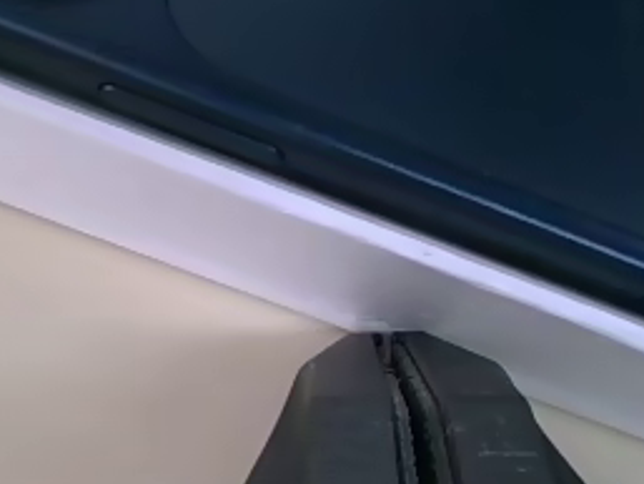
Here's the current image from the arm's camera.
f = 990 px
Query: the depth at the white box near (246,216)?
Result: Roughly 8.8 cm from the viewpoint.
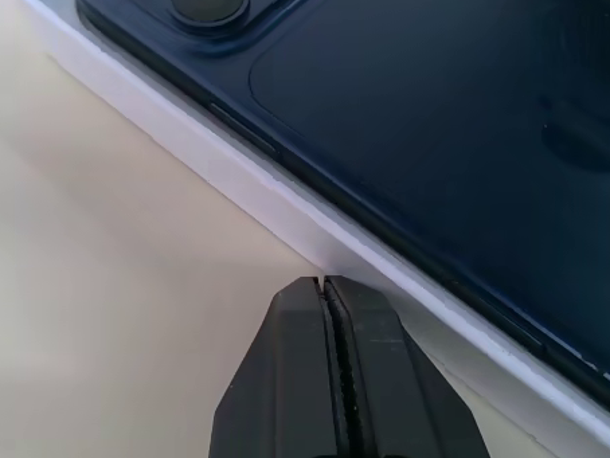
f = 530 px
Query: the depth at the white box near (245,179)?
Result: Roughly 9.5 cm from the viewpoint.
